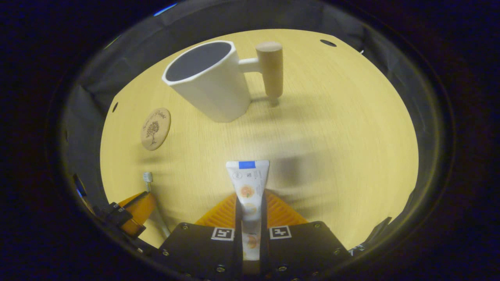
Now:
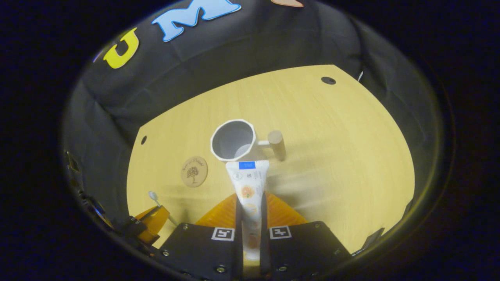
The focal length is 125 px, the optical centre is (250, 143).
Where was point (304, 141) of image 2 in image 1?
[303, 88]
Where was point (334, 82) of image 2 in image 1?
[335, 45]
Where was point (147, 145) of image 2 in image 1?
[118, 112]
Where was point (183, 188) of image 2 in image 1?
[143, 152]
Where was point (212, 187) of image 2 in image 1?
[173, 148]
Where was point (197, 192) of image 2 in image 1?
[156, 156]
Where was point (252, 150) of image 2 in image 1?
[229, 67]
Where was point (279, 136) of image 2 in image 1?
[276, 47]
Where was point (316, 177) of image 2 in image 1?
[322, 133]
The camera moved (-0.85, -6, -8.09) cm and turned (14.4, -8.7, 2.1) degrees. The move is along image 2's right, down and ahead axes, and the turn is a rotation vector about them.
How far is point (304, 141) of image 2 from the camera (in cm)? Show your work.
In image 1: (303, 88)
Lens distortion: too large to triangulate
Depth by eye ≈ 27.1 cm
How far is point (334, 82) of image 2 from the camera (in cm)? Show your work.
In image 1: (335, 45)
Lens distortion: too large to triangulate
Depth by eye ≈ 34.5 cm
